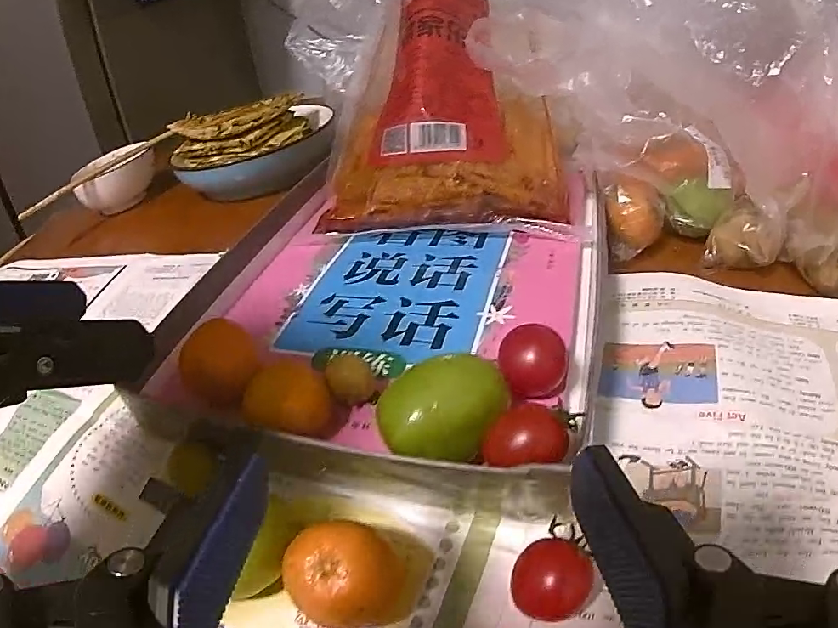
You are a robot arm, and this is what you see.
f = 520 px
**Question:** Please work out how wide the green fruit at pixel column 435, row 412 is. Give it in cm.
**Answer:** about 4.6cm

